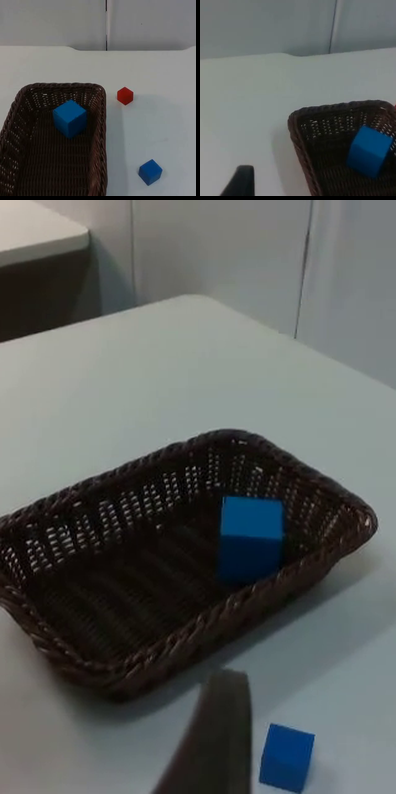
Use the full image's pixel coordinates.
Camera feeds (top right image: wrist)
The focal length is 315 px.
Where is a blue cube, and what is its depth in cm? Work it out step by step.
Position in the image: (368, 150)
Endpoints: (359, 171), (377, 131)
Size in pixels = sqrt((377 - 359)^2 + (171 - 131)^2) = 44 px
Actual size ≈ 7.1 cm
Distance from the camera = focal length * actual size / size in pixels = 315 * 7.1 / 44 = 50.8 cm
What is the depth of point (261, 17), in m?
0.743
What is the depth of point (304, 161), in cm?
45.4
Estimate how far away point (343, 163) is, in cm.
52.1
